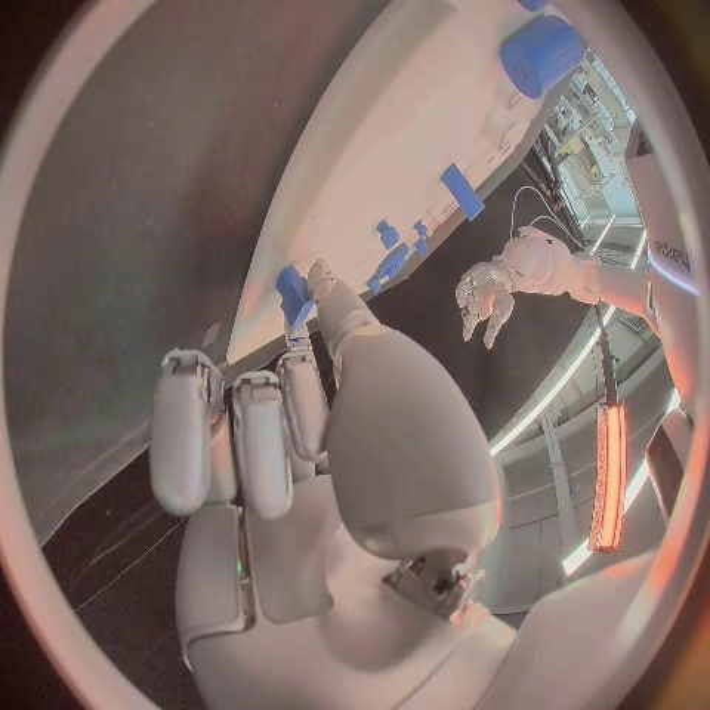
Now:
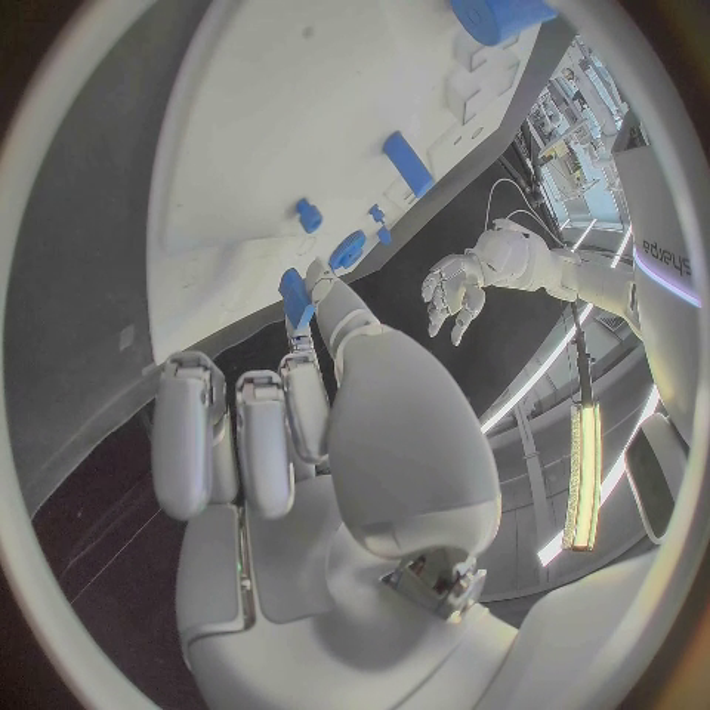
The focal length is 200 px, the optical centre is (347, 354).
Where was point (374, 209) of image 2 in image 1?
[419, 224]
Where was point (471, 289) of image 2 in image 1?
[500, 295]
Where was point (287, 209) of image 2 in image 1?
[370, 227]
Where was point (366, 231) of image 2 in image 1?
[408, 243]
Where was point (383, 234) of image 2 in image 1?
[420, 244]
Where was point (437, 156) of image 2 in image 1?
[472, 174]
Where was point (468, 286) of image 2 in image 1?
[497, 292]
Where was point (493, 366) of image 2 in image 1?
[520, 371]
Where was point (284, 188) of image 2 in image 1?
[374, 211]
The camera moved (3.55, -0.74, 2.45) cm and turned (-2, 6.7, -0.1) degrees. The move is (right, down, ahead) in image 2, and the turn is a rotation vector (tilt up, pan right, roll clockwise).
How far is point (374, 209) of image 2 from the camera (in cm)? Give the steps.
Match in image 1: (419, 224)
Lens distortion: too large to triangulate
Depth ≈ 21.7 cm
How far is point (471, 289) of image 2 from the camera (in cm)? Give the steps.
Match in image 1: (500, 295)
Lens distortion: too large to triangulate
Depth ≈ 29.2 cm
